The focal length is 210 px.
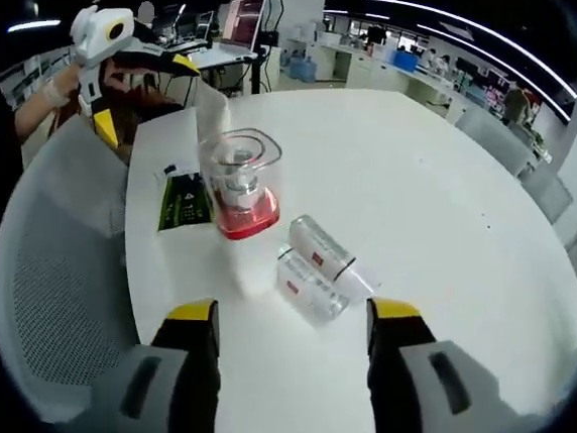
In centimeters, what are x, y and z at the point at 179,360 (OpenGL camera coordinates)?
(-3.9, -5.1, -5.5)

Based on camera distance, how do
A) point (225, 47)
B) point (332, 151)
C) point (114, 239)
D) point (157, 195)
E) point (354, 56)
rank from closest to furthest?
point (114, 239)
point (157, 195)
point (332, 151)
point (225, 47)
point (354, 56)

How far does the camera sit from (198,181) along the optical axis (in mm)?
313

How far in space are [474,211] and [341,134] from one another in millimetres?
350

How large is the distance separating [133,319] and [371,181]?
41.4cm

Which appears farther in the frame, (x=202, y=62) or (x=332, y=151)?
(x=202, y=62)

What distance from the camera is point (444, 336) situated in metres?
0.176

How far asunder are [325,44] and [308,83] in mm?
771

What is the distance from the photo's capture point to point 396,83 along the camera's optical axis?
6.496 ft

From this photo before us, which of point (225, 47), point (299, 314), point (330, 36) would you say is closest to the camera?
point (299, 314)

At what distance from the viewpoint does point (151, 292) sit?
197 millimetres

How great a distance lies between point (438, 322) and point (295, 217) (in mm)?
238

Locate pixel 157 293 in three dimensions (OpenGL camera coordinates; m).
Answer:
(-0.149, -0.089, -0.198)

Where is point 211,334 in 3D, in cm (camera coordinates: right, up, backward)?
(-3.5, -5.3, -8.0)

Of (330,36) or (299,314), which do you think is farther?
(330,36)

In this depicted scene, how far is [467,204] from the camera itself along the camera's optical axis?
33.3 centimetres

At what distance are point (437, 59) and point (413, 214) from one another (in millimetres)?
5238

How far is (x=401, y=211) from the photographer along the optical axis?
305mm

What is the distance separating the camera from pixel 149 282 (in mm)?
204

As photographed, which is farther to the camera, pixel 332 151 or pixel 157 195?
pixel 332 151

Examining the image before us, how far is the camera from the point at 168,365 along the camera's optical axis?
5.1 cm

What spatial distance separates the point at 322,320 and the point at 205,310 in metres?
0.141

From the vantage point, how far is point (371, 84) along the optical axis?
2.206m
